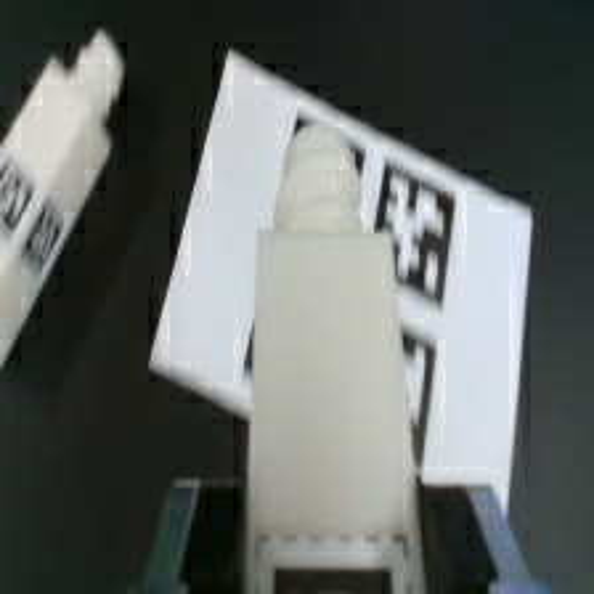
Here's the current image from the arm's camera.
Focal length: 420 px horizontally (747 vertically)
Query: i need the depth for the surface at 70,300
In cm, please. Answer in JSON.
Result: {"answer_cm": 24.4}
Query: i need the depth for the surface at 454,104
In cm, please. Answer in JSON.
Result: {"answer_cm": 29.1}
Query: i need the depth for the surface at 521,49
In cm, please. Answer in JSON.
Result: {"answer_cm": 30.7}
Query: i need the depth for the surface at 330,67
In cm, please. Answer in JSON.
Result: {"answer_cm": 29.0}
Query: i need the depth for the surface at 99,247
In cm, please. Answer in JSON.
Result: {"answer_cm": 25.2}
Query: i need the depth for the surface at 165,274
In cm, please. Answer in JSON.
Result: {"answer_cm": 25.2}
